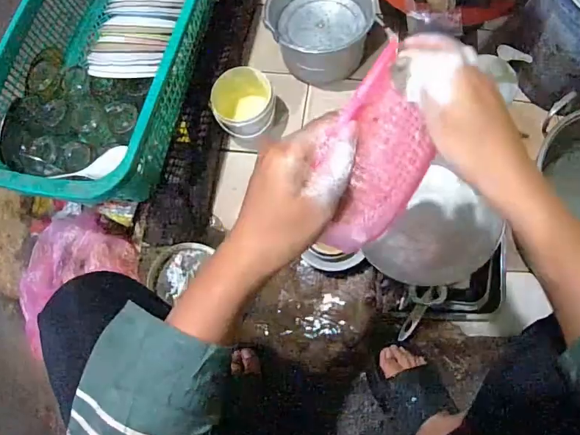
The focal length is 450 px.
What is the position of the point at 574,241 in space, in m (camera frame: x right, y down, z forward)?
(0.188, 0.019, 0.260)

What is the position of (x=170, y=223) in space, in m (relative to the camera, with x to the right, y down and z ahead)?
(-0.241, 0.015, 0.895)

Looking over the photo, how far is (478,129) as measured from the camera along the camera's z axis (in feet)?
0.937

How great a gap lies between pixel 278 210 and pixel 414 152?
0.109 meters

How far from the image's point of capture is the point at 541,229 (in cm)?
26.7

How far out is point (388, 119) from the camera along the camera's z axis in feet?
1.039

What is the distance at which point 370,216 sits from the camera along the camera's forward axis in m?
0.340

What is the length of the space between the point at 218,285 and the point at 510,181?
21.5 centimetres

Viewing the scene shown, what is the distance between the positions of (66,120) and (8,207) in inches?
12.87

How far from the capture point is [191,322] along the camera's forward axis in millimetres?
324

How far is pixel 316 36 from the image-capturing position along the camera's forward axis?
89.2cm

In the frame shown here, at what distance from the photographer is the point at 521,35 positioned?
32.99 inches

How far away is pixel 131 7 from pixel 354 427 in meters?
0.879

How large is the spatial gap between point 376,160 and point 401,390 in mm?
511

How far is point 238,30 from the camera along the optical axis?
3.214 feet

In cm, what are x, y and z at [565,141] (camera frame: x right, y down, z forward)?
(54.3, -14.4, 77.0)

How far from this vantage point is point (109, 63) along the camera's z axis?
0.777 meters

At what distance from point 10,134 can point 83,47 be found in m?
0.230
